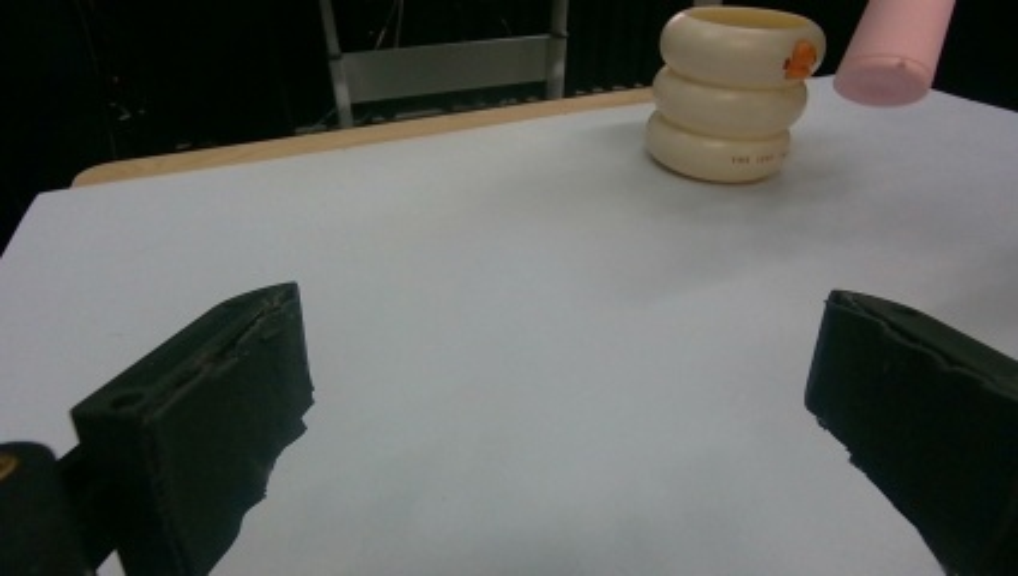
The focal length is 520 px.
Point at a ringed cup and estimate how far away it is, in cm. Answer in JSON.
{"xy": [731, 94], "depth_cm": 32.8}
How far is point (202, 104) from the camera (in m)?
1.62
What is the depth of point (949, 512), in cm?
6.8
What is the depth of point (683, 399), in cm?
20.9
